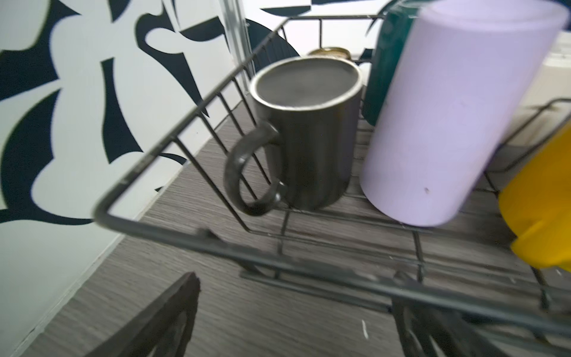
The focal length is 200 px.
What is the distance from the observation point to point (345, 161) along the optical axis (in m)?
0.149

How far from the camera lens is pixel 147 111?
28.7 cm

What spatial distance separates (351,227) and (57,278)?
323 mm

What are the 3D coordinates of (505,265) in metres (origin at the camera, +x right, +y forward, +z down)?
(0.168, 0.155, 0.069)

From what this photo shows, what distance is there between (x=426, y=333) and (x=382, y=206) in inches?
4.19

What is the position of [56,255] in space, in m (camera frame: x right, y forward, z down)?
(-0.258, 0.218, 0.086)

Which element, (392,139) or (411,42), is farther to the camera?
(392,139)

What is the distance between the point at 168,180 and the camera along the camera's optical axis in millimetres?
332

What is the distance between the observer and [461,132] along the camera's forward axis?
0.377ft

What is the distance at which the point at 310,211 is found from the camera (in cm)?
19.7

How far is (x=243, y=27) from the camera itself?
16.32 inches

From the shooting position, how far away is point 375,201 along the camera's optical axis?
6.88 inches

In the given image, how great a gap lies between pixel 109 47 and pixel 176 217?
0.672 ft

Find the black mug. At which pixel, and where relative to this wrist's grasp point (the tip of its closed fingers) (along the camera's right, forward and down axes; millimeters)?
(309, 133), offset (11, 26, -72)

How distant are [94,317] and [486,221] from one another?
13.37 inches

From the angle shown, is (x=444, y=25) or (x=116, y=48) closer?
(x=444, y=25)

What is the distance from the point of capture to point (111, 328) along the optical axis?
0.494ft

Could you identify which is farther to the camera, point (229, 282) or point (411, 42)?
point (229, 282)
